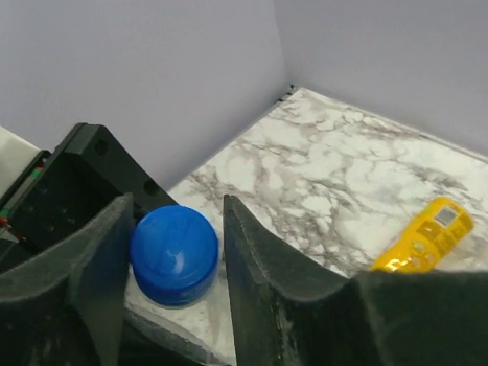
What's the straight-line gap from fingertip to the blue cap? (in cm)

2.2

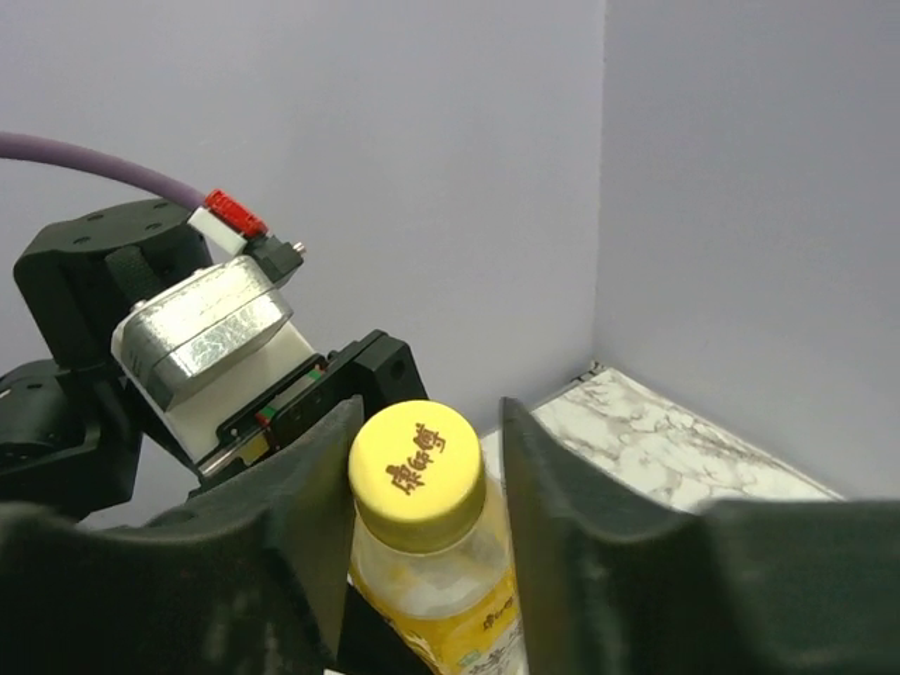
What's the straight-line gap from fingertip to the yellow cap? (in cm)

3.4

